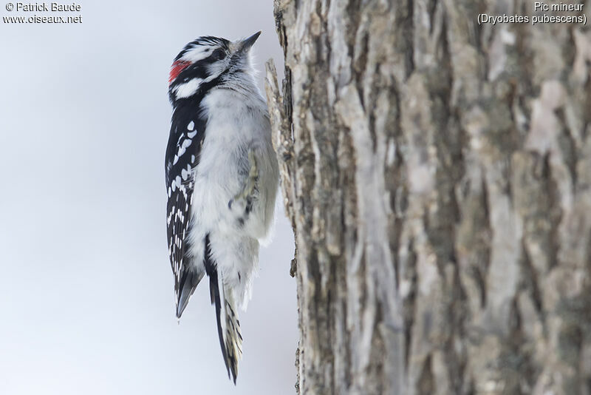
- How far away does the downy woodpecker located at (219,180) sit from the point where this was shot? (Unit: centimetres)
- 37.4 centimetres
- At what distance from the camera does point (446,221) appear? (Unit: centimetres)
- 23.4 centimetres
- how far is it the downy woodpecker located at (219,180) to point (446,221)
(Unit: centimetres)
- 15.8 centimetres
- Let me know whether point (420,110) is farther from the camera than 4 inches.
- yes
